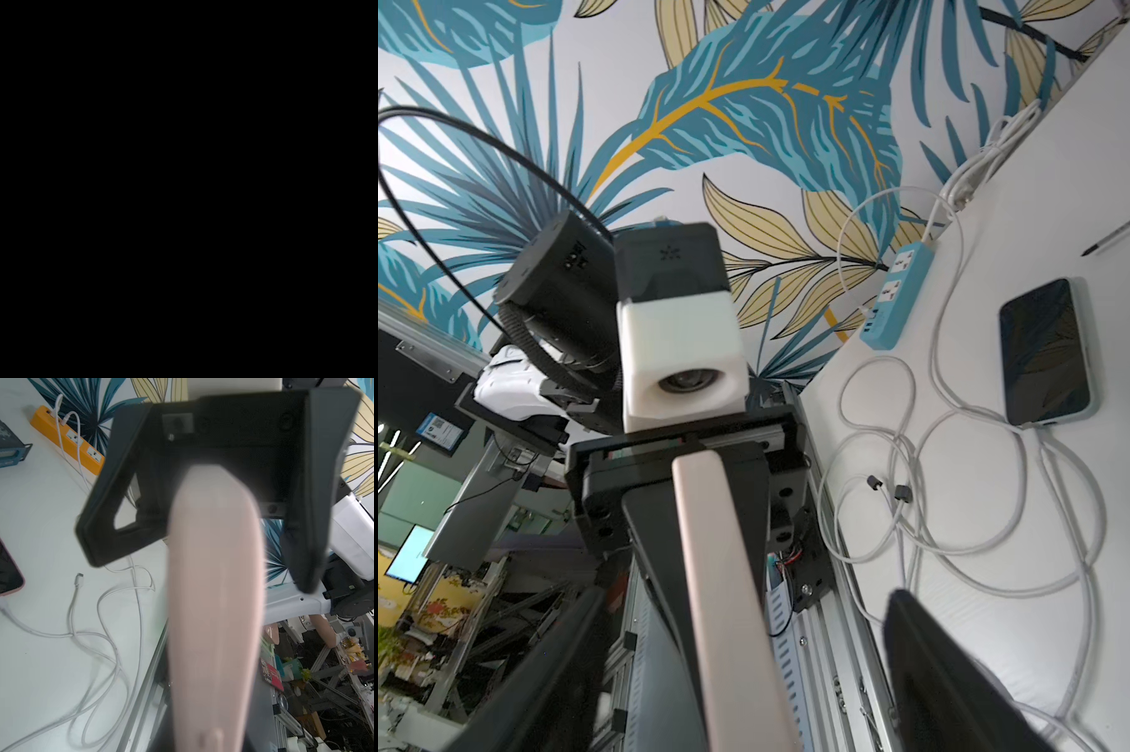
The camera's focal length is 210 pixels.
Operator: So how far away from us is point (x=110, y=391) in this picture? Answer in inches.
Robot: 21.6 inches
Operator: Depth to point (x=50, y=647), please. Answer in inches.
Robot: 12.3 inches
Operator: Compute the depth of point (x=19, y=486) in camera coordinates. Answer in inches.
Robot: 15.4 inches
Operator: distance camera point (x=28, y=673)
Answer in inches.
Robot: 11.1 inches
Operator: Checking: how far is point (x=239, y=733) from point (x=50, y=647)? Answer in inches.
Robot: 13.1 inches
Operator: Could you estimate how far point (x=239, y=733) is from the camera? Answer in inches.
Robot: 2.5 inches
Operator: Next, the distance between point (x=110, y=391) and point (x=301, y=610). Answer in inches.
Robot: 26.2 inches
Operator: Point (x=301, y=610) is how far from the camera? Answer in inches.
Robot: 14.7 inches
